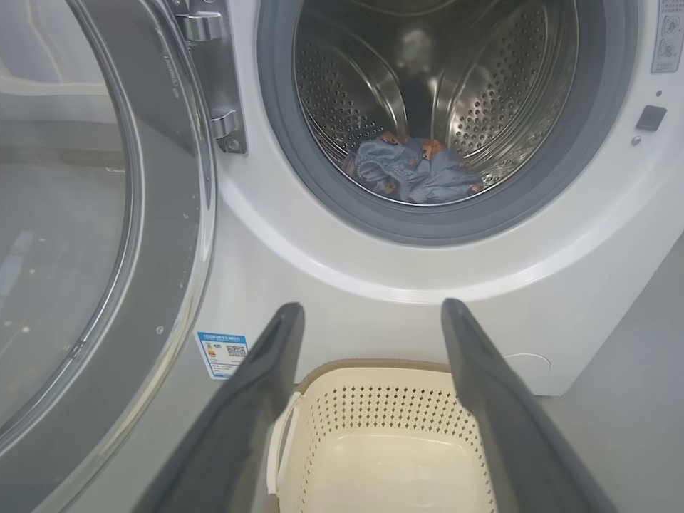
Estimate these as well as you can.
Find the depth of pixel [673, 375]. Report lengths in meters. ~0.570m
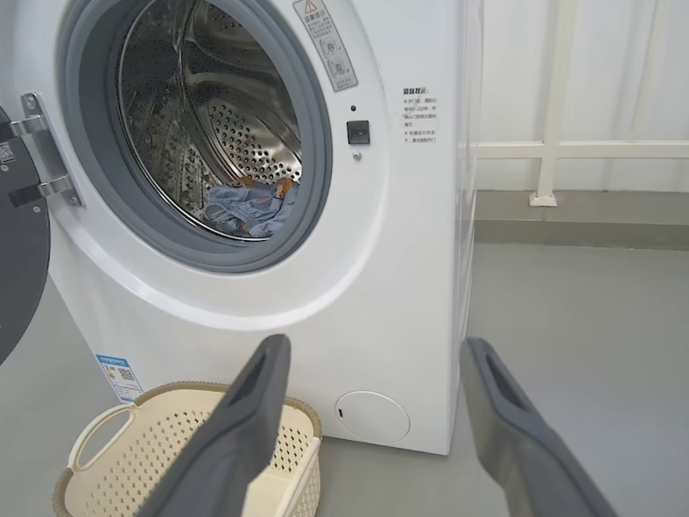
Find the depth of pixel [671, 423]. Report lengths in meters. ~0.588m
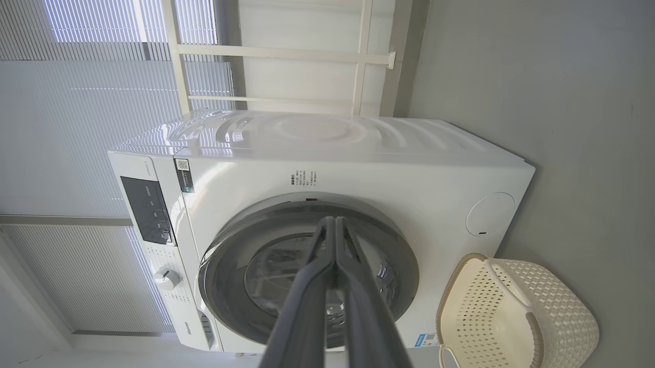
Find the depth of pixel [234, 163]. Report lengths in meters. ~0.423m
